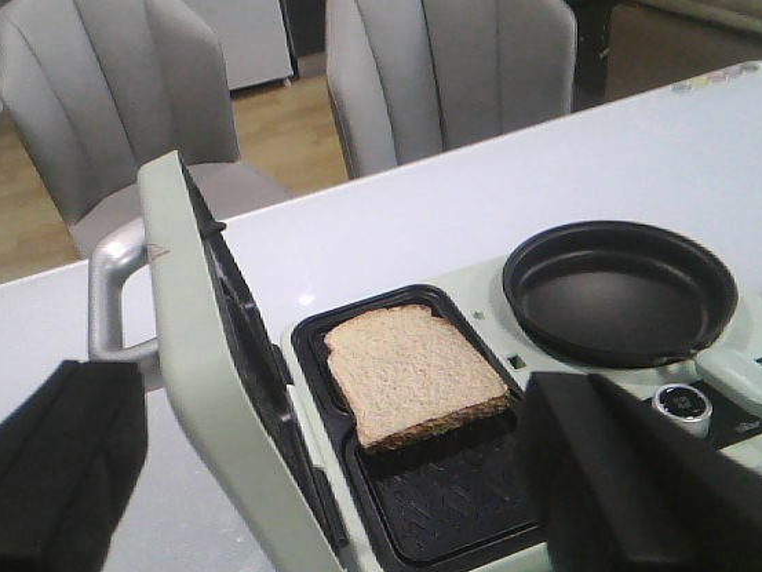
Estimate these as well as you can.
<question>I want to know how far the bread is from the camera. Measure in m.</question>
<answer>Around 0.476m.</answer>
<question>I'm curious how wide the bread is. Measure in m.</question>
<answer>Roughly 0.101m.</answer>
